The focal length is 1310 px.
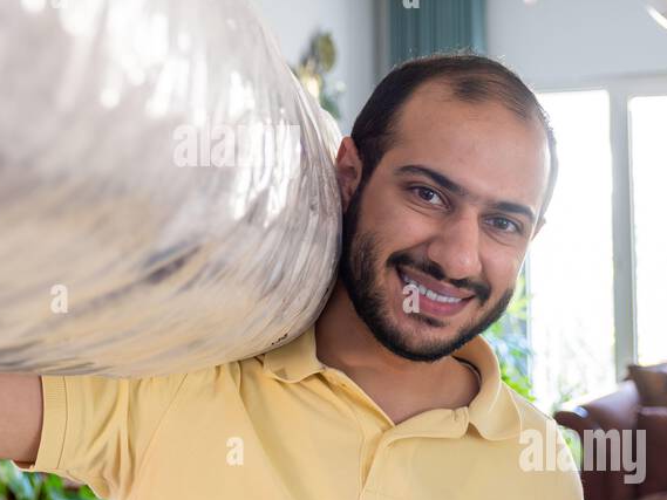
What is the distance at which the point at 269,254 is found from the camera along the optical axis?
408 millimetres

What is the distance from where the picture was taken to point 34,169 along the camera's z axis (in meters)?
0.22

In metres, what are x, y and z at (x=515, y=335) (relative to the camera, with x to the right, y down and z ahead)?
(1.00, 0.47, 7.36)

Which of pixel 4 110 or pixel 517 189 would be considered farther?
pixel 517 189

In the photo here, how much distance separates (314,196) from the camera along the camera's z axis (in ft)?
1.60

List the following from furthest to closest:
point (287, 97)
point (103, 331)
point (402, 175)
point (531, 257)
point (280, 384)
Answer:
point (531, 257), point (280, 384), point (402, 175), point (287, 97), point (103, 331)

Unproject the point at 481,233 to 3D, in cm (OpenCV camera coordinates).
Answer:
(10, -1, 90)

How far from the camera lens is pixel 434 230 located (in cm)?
86

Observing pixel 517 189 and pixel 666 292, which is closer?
pixel 517 189

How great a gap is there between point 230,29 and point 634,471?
5525 millimetres

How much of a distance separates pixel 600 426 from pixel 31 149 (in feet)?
18.2

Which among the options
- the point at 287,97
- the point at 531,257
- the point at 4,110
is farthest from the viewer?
the point at 531,257

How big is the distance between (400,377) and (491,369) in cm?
11

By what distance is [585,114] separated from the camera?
755 cm

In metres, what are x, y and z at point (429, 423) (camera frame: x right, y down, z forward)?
(0.08, 0.14, 1.10)

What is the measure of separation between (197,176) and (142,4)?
0.21 feet

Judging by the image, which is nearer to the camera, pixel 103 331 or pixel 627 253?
pixel 103 331

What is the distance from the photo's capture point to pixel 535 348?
24.9ft

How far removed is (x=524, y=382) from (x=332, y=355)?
18.4ft

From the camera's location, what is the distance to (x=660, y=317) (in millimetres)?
7359

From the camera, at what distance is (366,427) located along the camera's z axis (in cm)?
106

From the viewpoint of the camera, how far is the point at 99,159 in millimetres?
230

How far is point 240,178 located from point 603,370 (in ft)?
24.2
